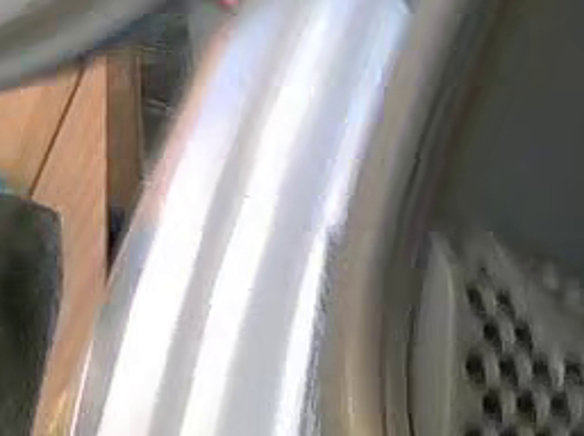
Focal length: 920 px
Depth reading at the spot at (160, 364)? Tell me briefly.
Around 26 centimeters.

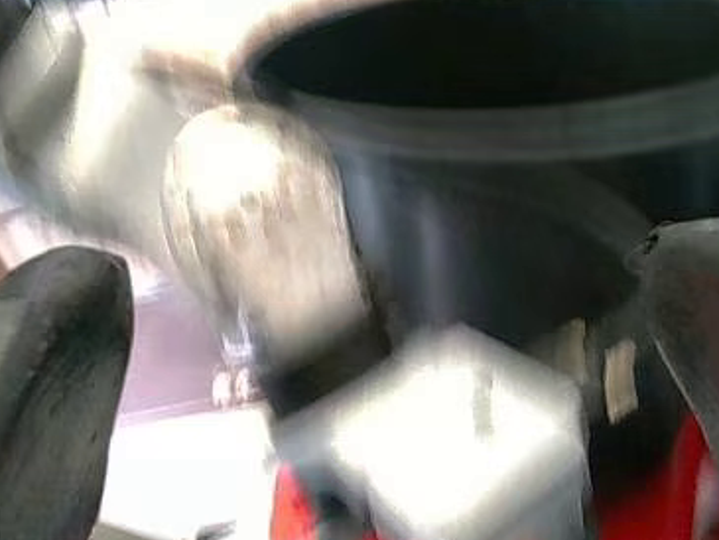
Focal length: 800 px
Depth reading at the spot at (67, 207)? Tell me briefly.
Around 21 centimeters.

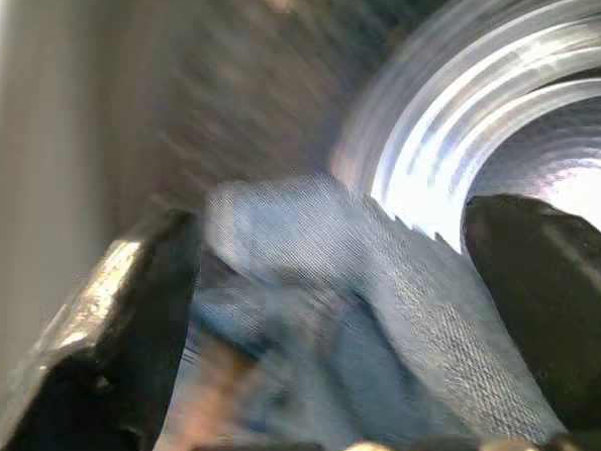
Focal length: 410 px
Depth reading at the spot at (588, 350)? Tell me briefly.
Around 6 centimeters.

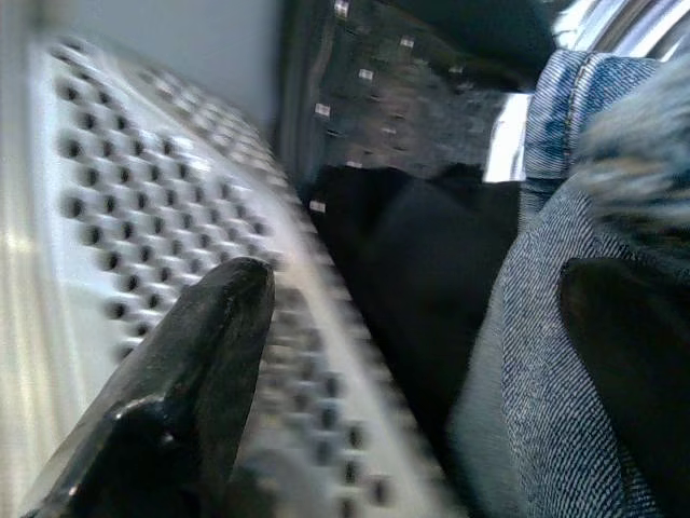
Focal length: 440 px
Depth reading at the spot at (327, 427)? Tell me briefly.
Around 11 centimeters.

